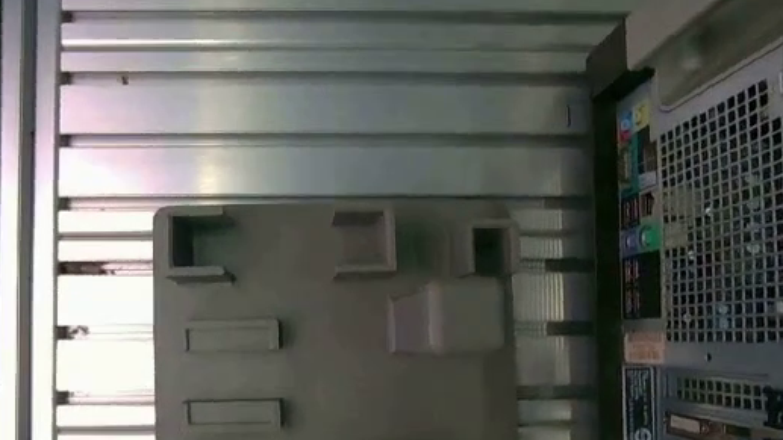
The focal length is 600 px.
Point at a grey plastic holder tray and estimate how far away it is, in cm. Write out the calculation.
Position in the image: (335, 350)
Edge pixels: (157, 378), (514, 371)
Size in pixels = √((514 − 157)² + (378 − 371)²) = 357 px
Physical size ≈ 21.5 cm
Depth = focal length × physical size / size in pixels = 600 × 21.5 / 357 = 36.1 cm
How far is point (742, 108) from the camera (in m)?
0.260
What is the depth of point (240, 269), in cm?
36.1
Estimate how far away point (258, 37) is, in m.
0.375
